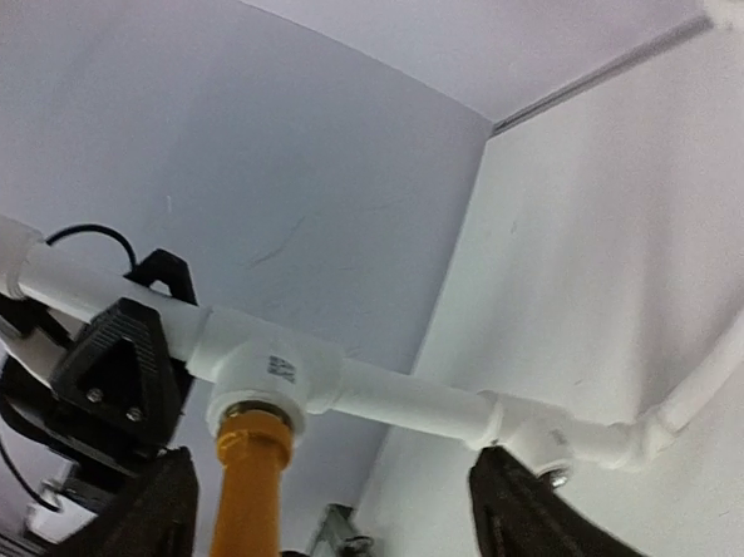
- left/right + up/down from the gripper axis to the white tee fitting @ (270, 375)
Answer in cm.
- In the end effector's frame, pointing the fingers straight at the white tee fitting @ (270, 375) calls for a shift of 2.6 centimeters left and 2.1 centimeters down.
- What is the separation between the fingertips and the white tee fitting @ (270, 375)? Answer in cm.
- The distance from the fingertips to the white tee fitting @ (270, 375) is 6.8 centimeters.
